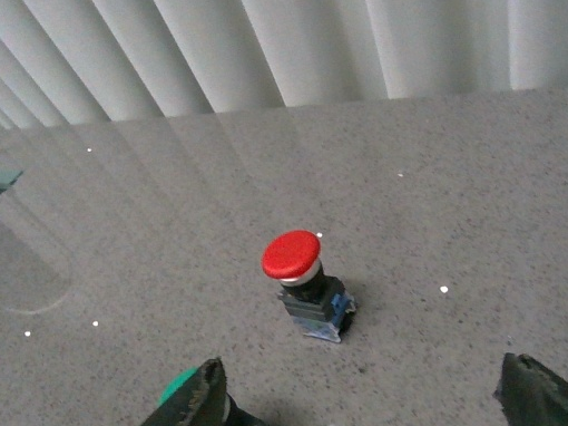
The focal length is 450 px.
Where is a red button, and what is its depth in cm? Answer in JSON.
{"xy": [291, 254], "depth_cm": 26.3}
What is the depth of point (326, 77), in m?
0.561
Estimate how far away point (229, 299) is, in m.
0.370
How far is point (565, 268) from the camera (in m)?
0.279
